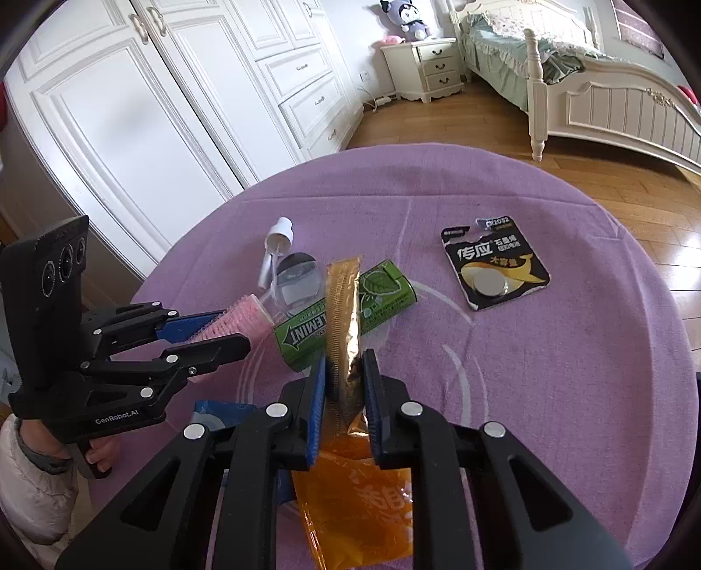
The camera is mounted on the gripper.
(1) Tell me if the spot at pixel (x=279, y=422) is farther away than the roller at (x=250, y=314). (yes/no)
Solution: No.
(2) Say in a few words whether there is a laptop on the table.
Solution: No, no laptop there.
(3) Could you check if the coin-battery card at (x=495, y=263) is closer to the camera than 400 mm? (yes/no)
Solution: Yes.
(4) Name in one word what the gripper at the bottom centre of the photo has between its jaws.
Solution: Wrapper
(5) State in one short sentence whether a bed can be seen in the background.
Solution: Yes, a bed is visible in the background.
